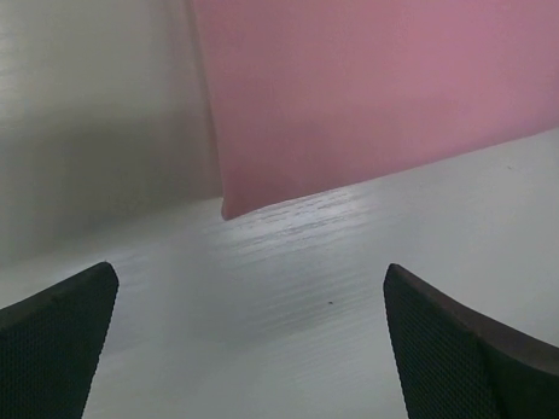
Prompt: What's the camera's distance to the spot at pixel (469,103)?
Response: 19.4 centimeters

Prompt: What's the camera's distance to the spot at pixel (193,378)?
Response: 19.8 centimeters

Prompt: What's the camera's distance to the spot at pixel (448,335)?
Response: 9.6 centimeters

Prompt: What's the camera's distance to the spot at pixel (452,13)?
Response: 18.0 centimeters

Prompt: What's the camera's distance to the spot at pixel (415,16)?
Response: 17.4 centimeters

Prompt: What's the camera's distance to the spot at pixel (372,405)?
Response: 25.1 centimeters

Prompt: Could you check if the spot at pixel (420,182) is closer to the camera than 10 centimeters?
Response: no

